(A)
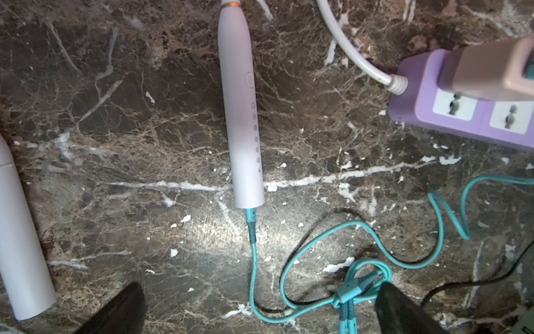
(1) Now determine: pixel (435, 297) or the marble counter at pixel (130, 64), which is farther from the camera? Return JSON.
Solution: {"answer": "pixel (435, 297)"}
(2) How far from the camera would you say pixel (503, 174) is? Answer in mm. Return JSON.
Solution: {"answer_mm": 234}
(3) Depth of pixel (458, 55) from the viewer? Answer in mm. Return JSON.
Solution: {"answer_mm": 160}
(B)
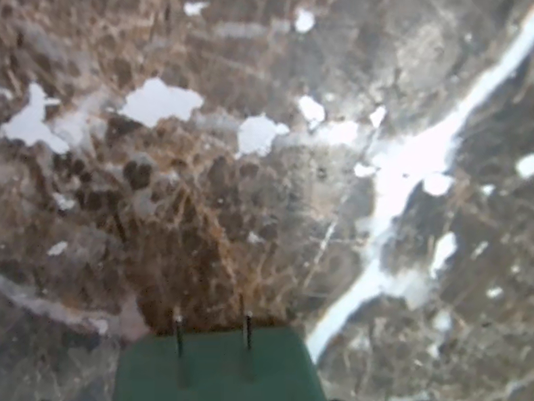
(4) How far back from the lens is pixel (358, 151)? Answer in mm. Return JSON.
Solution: {"answer_mm": 95}
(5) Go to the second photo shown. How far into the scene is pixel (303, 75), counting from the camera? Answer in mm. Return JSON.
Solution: {"answer_mm": 87}
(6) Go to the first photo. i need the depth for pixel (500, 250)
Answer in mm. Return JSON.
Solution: {"answer_mm": 251}
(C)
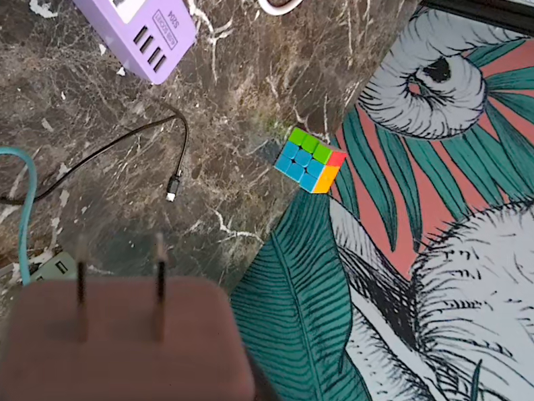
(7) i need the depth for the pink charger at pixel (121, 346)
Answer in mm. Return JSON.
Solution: {"answer_mm": 74}
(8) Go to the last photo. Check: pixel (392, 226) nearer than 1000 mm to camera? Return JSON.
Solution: {"answer": true}
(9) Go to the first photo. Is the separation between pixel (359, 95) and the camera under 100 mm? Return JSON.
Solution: {"answer": false}
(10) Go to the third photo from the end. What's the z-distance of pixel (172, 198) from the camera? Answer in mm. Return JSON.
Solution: {"answer_mm": 195}
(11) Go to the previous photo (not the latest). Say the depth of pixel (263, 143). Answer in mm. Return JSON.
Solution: {"answer_mm": 90}
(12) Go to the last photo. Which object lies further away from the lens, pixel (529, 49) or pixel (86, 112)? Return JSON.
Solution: {"answer": "pixel (529, 49)"}
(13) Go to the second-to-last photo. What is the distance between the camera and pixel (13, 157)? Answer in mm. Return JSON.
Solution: {"answer_mm": 81}
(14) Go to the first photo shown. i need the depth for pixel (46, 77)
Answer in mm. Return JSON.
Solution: {"answer_mm": 166}
